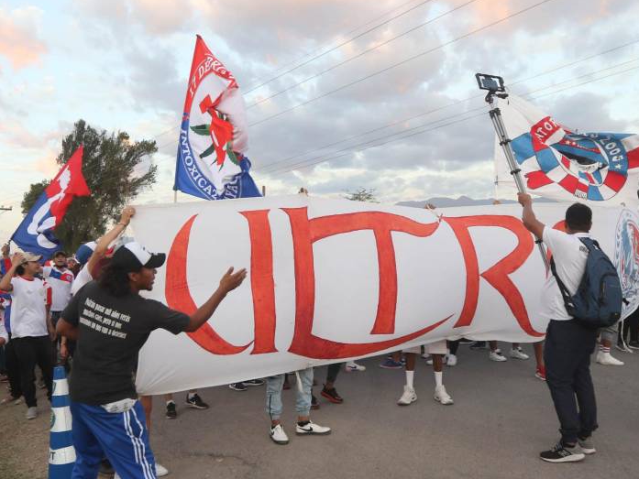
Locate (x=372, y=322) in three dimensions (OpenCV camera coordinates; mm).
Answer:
(579, 918, 5232)

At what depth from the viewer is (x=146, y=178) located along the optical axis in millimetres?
39459

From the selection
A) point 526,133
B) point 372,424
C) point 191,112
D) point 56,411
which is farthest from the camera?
point 191,112

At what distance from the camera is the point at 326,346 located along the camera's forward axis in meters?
4.98

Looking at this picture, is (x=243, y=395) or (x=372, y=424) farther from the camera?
(x=243, y=395)

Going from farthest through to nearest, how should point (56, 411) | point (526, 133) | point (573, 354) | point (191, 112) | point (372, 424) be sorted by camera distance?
point (191, 112), point (526, 133), point (372, 424), point (573, 354), point (56, 411)

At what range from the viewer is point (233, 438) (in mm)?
4648

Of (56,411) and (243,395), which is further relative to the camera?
(243,395)

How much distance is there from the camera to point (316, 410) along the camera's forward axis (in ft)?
17.6

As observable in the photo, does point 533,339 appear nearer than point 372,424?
No

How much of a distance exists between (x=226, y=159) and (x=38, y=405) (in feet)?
14.3

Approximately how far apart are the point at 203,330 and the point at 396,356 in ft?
12.4

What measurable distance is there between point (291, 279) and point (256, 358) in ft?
2.84

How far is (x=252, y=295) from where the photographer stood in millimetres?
4690

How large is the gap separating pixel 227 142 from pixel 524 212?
192 inches

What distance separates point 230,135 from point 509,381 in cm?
544

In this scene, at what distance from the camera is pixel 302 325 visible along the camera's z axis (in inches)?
190

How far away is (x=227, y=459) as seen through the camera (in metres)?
4.16

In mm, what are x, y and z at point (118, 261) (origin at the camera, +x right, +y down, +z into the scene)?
(-1163, 127, 2681)

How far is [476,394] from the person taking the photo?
5.78m

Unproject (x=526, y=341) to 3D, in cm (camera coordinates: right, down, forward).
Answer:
(261, 129, 610)

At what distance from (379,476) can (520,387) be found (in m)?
3.01

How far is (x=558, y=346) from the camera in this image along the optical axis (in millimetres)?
3964
